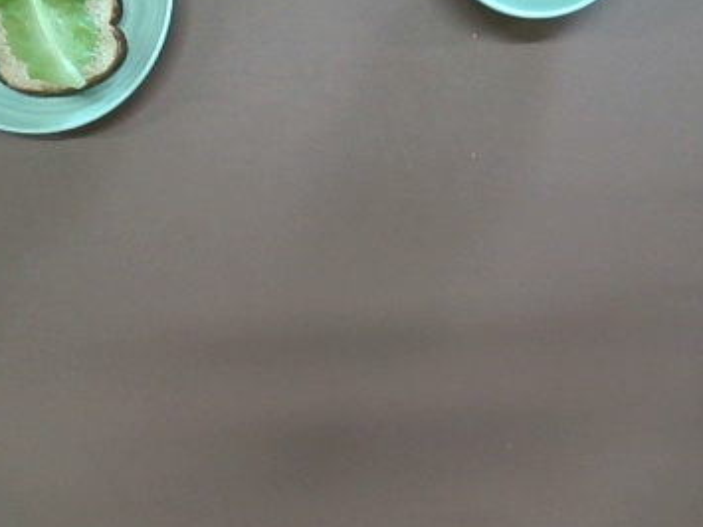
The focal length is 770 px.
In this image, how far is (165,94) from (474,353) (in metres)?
0.29

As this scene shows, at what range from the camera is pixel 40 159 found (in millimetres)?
568

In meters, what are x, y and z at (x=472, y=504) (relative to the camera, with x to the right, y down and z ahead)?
(0.093, 0.185, 0.580)

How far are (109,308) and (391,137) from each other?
242mm

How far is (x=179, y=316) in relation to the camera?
1.887 ft

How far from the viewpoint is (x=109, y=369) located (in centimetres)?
58.4

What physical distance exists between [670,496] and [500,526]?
0.13 m

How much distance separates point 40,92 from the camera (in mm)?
545

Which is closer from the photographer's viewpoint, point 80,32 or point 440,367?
point 80,32

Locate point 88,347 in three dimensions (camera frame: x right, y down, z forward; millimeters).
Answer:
(-196, 63, 583)

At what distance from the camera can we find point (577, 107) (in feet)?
1.77

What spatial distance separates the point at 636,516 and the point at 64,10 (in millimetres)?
550

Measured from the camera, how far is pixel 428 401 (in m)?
0.57

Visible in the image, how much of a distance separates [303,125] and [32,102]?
0.19m

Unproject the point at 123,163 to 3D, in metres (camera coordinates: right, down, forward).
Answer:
(-0.163, -0.072, 0.564)

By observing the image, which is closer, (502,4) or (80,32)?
(502,4)

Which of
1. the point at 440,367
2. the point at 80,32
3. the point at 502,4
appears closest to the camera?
the point at 502,4

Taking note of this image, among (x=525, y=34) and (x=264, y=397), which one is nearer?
(x=525, y=34)

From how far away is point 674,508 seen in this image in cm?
57.2

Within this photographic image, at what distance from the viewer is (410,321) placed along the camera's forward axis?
565mm

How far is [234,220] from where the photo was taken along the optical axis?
564 mm

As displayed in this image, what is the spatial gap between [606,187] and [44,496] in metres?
0.49

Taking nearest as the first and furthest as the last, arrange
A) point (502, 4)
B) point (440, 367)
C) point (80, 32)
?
point (502, 4) → point (80, 32) → point (440, 367)
